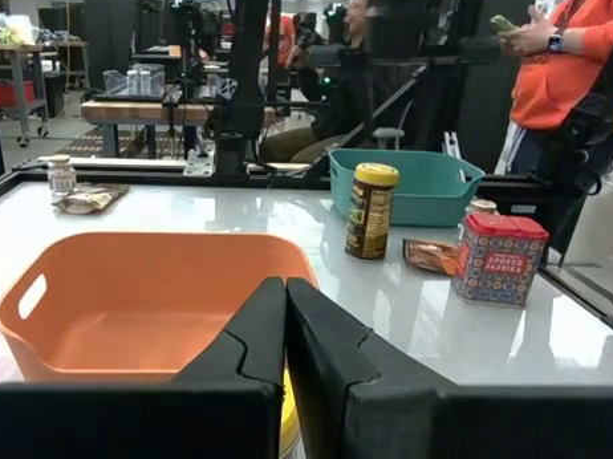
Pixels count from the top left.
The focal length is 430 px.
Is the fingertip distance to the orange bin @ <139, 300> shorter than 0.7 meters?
yep
